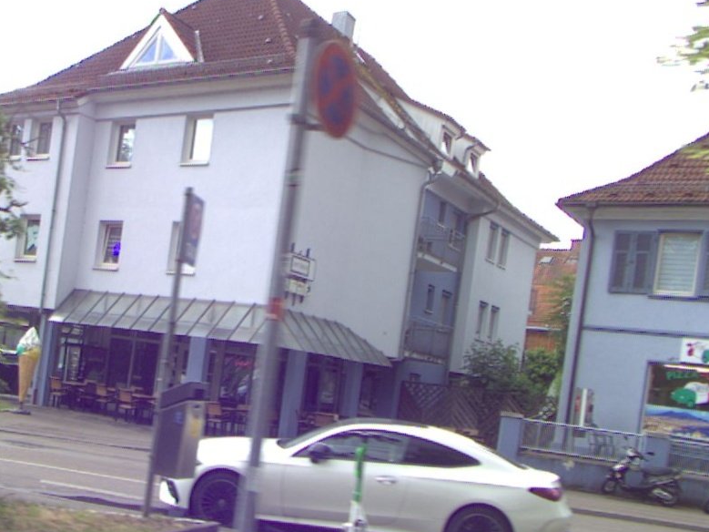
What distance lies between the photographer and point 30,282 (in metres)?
25.5

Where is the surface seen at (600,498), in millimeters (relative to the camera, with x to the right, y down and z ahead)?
(5236, 4911, 20510)

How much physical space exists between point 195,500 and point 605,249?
61.3ft

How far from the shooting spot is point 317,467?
10163 mm

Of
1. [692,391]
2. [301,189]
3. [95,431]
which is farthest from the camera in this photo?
[692,391]

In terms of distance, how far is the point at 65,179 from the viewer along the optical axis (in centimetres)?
2538

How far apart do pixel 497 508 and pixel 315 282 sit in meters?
14.7

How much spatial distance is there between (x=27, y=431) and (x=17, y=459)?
17.0 feet

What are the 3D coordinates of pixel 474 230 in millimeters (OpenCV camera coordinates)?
(4110, -1147, 34007)

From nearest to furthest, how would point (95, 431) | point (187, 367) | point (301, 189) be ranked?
point (301, 189), point (95, 431), point (187, 367)

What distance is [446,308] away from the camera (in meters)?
33.6

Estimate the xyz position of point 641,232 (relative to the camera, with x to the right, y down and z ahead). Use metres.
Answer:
(7.41, -0.74, 26.18)

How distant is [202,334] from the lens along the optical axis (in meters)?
23.3

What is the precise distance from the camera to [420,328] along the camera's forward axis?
31176mm

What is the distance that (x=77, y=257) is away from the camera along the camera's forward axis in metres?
25.6

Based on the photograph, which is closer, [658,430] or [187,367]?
[187,367]

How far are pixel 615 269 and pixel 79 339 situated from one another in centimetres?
1586

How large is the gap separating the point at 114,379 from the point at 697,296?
16.5m

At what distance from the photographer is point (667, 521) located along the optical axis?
18.2 m

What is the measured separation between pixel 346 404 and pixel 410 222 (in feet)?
17.9

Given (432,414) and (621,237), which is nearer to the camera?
(621,237)

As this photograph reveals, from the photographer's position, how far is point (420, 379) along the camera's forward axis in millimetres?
31637
